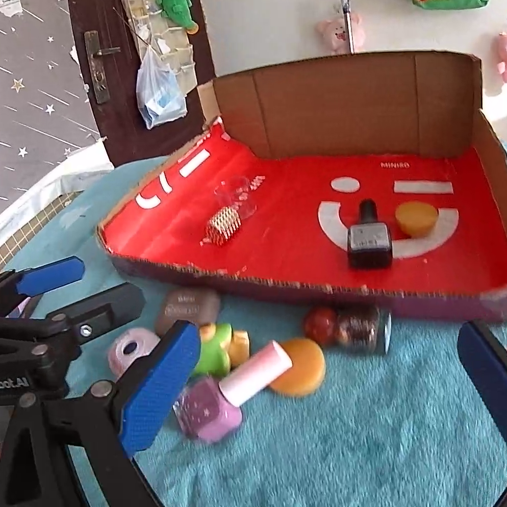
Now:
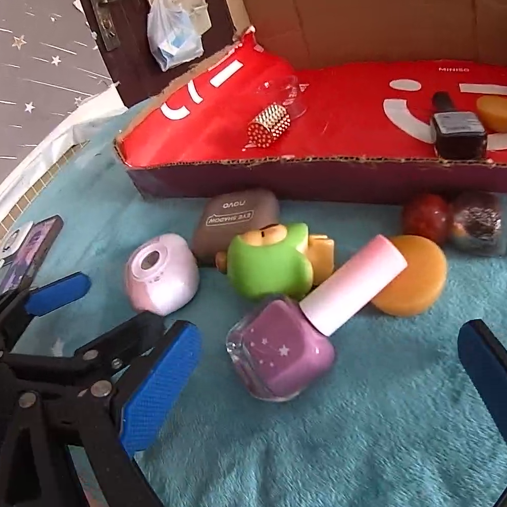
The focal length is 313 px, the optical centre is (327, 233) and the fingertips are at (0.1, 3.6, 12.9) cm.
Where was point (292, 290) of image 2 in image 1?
[216, 372]
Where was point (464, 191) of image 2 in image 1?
[354, 305]
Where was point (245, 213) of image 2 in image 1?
[193, 308]
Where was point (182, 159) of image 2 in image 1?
[149, 255]
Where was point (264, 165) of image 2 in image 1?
[205, 276]
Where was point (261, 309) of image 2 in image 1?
[195, 383]
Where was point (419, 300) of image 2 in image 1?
[302, 388]
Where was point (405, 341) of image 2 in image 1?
[294, 414]
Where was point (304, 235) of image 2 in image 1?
[227, 334]
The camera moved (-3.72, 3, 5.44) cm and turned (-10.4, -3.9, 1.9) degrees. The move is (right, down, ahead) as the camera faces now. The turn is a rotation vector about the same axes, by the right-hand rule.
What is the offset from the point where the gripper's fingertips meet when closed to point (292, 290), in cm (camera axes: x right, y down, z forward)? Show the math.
Match in image 1: (216, 372)
Lens distortion: too large to triangulate
Depth by eye ≈ 12.3 cm
Right of the camera = (x - centre x) · depth / focal length = (292 - 327) · 12.3 / 313 = -1.4 cm
Down from the camera = (y - centre y) · depth / focal length = (290 - 233) · 12.3 / 313 = 2.2 cm
Offset = (right, down, depth) - fingertips = (-1.4, 2.2, 12.3) - (0.1, 3.6, 12.9) = (-1.5, -1.4, -0.6) cm
Between the fingers? maybe
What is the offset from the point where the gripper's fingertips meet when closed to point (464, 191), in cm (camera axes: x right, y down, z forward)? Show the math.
Match in image 1: (354, 305)
Lens distortion: too large to triangulate
Depth by eye ≈ 13.8 cm
Right of the camera ≈ 6.5 cm
Down from the camera ≈ -2.0 cm
Offset = (right, down, depth) - fingertips = (6.5, -2.0, 13.8) - (0.1, 3.6, 12.9) = (6.4, -5.6, 0.9) cm
Between the fingers? no
